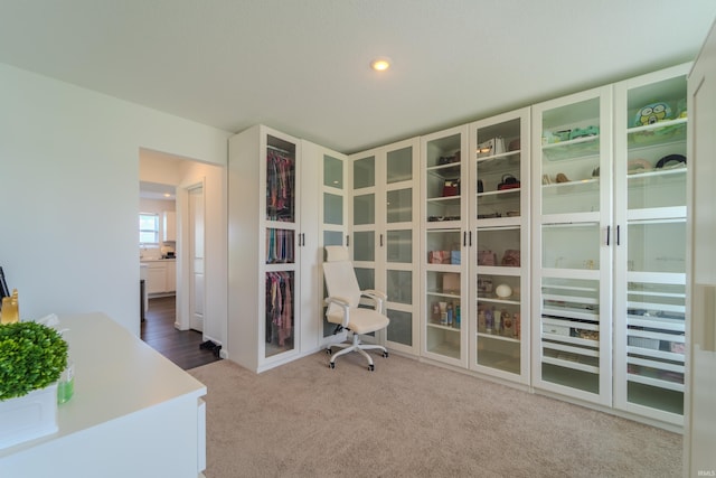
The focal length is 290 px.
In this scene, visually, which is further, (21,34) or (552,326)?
(552,326)

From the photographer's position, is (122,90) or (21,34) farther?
(122,90)

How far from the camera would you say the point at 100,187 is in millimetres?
2398

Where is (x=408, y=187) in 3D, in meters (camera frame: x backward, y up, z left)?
(-3.22, 0.57, -0.56)

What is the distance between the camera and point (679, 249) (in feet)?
6.66

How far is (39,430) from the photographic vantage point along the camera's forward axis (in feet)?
2.18

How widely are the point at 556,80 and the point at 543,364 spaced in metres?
2.24

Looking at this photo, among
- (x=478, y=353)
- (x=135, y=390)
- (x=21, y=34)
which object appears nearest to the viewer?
(x=135, y=390)

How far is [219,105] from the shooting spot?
8.50ft

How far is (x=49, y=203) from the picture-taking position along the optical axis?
2178 millimetres

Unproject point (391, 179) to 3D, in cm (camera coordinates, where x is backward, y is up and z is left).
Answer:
(-341, 69, -39)

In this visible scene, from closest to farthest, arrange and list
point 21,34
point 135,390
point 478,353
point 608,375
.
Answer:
point 135,390 → point 21,34 → point 608,375 → point 478,353

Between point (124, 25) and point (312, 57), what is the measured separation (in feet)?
3.44

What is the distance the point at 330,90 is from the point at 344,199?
5.25ft

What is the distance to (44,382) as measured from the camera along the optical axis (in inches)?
25.2

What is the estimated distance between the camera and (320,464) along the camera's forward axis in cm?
162

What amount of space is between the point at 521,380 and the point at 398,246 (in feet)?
5.54

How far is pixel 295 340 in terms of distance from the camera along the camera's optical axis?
3152 millimetres

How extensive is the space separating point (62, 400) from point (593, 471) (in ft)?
7.84

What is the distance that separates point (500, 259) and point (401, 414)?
160cm

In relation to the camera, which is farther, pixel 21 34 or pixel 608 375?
pixel 608 375

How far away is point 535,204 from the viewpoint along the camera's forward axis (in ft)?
8.03

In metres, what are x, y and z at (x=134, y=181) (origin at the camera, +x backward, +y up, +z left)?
(-2.57, 0.50, 1.97)
